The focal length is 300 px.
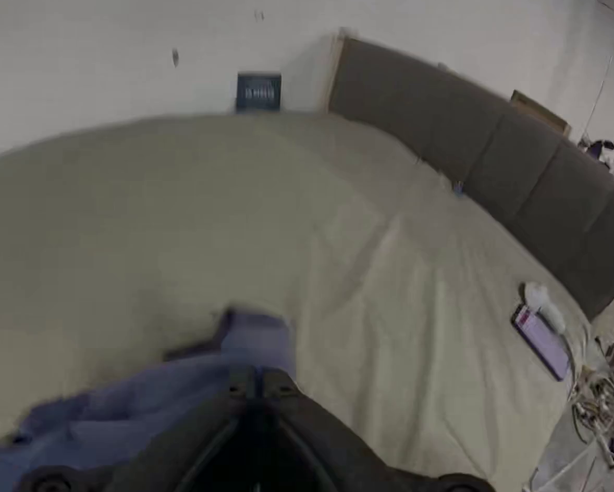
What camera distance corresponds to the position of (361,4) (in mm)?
912

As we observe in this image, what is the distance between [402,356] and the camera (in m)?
0.351

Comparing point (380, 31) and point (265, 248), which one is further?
point (380, 31)

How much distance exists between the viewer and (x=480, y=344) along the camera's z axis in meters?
0.395

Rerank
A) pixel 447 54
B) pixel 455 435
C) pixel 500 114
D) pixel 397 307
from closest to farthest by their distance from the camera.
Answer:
1. pixel 455 435
2. pixel 397 307
3. pixel 500 114
4. pixel 447 54

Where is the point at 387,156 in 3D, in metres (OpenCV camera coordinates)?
(0.219, -0.238, 0.760)

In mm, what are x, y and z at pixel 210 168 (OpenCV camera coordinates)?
(-193, -159, 567)

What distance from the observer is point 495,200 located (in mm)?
644

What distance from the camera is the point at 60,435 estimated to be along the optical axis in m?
0.151

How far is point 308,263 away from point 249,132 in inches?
19.35

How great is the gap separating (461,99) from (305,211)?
1.766 ft

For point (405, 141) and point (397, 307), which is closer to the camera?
point (397, 307)

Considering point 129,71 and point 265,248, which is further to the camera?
point 129,71

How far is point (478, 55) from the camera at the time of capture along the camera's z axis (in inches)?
54.81

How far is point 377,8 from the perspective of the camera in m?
0.952

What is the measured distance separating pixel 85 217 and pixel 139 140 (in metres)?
0.327

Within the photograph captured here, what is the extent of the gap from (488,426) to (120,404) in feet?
1.416

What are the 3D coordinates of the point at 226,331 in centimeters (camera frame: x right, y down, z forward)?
(-8.4, 9.2, 29.8)

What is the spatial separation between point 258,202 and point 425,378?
1.247ft

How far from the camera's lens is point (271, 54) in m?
0.890

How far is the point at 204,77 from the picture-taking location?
815 mm

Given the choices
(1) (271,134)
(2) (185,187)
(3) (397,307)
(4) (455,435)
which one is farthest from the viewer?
(1) (271,134)

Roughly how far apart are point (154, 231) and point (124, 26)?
26.20 inches
